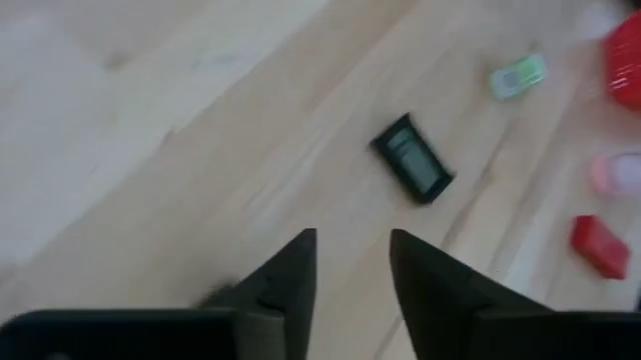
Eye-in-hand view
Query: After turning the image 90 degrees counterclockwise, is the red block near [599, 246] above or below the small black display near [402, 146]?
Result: above
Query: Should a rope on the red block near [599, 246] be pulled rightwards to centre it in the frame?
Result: no
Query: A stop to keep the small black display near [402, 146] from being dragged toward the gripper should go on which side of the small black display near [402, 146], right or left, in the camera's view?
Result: left
